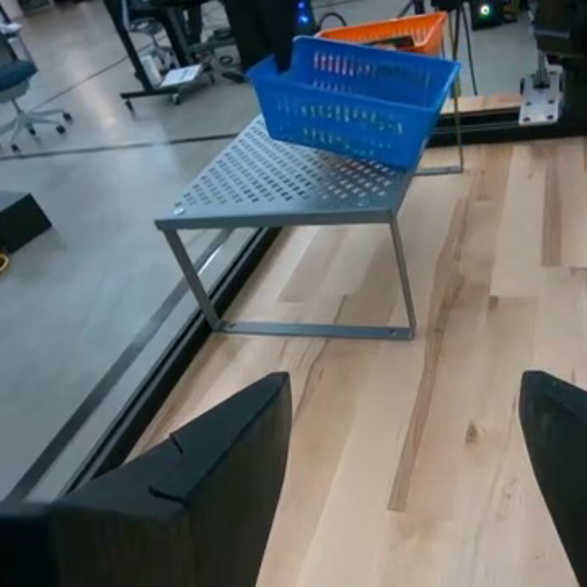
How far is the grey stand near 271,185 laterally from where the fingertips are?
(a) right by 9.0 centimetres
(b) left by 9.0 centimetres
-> (b)
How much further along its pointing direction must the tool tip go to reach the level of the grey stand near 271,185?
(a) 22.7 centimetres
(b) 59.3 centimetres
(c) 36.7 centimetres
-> (c)
